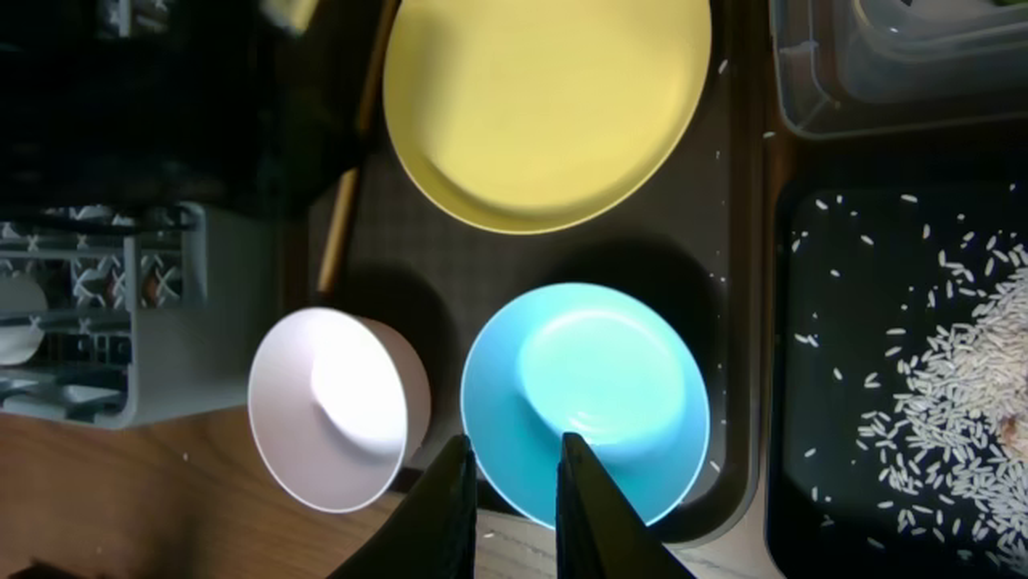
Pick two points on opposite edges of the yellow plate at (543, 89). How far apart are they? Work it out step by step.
Real size: about 17.6 cm
Edges: (386, 116), (691, 116)
Size in the image = 691 - 386 = 305 px
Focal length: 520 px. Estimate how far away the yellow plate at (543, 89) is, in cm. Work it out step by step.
Depth = focal length * real size / size in the image = 520 * 17.6 / 305 = 30.0 cm
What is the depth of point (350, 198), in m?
0.349
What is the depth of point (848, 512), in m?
0.243
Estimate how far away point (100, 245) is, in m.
0.432
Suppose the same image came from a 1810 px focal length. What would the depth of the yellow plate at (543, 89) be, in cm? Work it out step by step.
Depth = focal length * real size / size in the image = 1810 * 17.6 / 305 = 104.4 cm
